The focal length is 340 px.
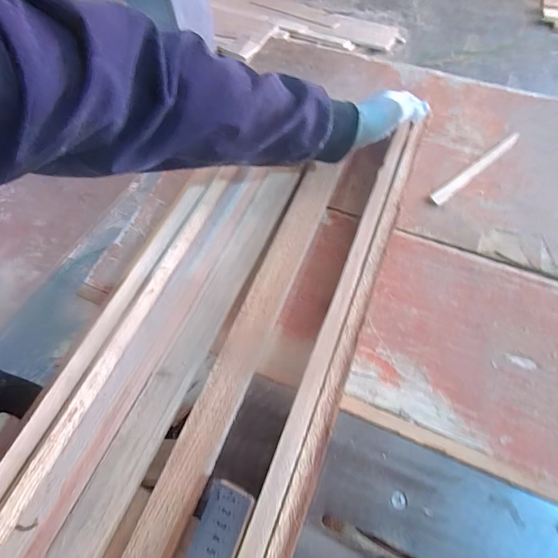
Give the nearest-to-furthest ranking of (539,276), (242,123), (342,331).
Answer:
(242,123) < (342,331) < (539,276)

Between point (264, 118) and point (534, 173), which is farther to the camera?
point (534, 173)

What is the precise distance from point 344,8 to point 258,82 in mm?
2428

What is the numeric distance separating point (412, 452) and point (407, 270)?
215 mm

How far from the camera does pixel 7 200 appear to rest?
56.74 inches

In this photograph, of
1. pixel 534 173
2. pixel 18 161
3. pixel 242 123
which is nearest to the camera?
pixel 18 161

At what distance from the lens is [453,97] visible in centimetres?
59.4

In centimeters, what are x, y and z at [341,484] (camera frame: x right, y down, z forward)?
(6.3, 20.9, 34.7)

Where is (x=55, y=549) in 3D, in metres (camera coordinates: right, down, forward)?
(-0.201, 0.243, 0.306)

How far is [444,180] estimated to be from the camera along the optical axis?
51.1 centimetres

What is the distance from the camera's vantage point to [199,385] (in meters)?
0.368

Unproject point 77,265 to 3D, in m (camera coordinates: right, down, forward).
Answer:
(-0.793, -0.054, 1.345)

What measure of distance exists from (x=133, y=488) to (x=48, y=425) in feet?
0.342

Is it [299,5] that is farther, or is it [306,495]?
[299,5]

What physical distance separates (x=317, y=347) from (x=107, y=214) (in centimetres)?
141.7

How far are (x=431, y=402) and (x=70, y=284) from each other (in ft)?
4.475

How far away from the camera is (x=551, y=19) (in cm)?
196.9

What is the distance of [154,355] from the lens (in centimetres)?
38.0

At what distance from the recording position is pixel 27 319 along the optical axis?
49.49 inches

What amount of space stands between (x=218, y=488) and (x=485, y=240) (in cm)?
44.9

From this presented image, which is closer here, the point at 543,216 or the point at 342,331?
the point at 342,331

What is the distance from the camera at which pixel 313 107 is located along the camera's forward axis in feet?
1.222

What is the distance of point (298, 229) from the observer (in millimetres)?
458
